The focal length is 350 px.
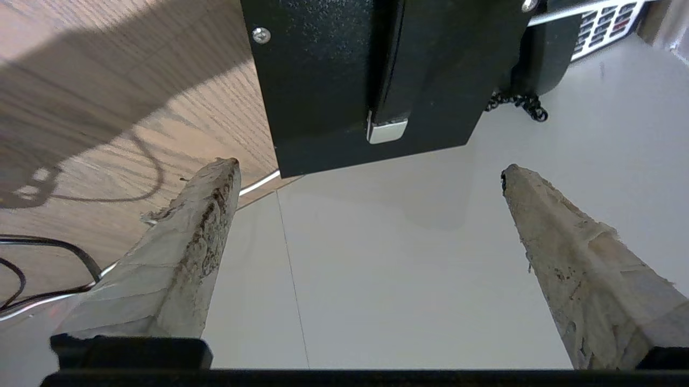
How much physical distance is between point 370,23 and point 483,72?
86 millimetres

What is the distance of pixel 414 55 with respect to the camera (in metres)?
0.185

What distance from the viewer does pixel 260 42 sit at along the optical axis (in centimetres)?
16.6

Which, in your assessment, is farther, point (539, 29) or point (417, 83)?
point (539, 29)

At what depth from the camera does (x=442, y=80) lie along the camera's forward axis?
0.681 feet

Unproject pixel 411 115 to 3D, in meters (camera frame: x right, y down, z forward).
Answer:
(0.043, -0.054, 0.231)

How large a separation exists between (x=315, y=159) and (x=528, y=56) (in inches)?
9.73

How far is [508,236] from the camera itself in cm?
40.2

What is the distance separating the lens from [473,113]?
245mm

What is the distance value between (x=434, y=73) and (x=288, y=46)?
85 millimetres

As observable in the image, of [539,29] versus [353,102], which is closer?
[353,102]

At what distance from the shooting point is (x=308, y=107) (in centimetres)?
21.2

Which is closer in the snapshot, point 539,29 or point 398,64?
point 398,64

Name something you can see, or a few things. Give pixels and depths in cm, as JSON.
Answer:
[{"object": "case", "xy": [334, 80], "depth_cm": 19.6}]

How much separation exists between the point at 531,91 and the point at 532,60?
0.048 m

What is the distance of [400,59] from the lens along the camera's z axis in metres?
0.184

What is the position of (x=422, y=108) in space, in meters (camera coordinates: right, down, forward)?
(0.049, -0.057, 0.226)

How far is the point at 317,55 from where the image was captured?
181 mm
